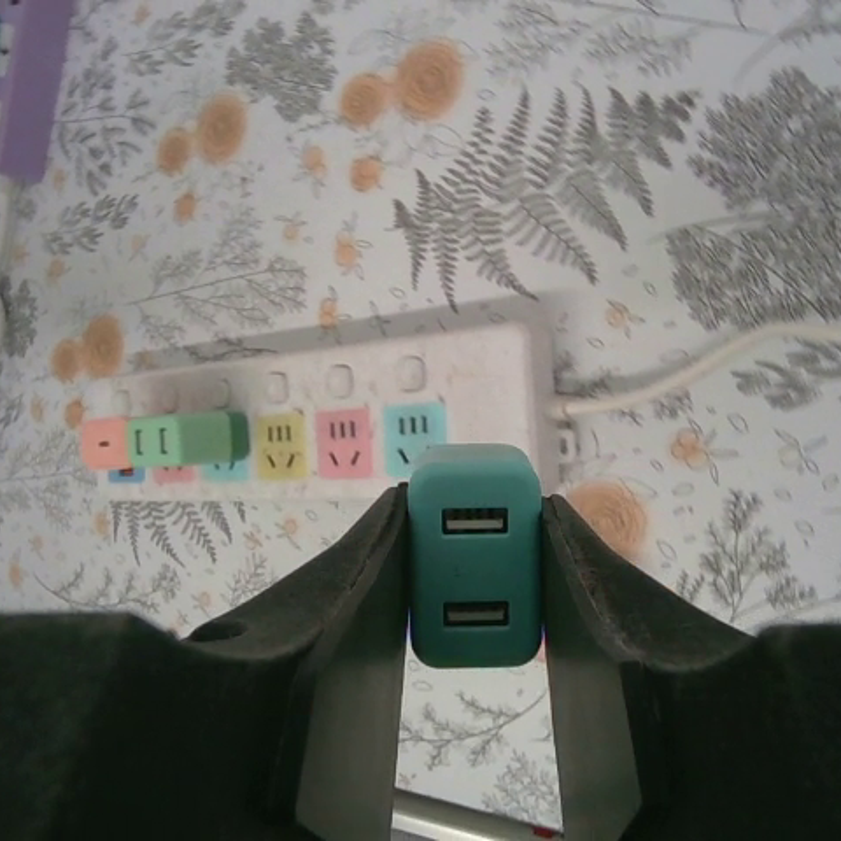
Query: Does the light teal plug seen at column 204, row 437 measure wider than 6 cm across?
Result: no
Query: The light teal plug seen at column 204, row 437 or the teal usb plug seen at column 472, row 491, farther from camera?
Result: light teal plug
Query: How far is the white power strip seen at column 344, row 419 from me, looking through this camera? In centimetres, please.
Result: 34.1
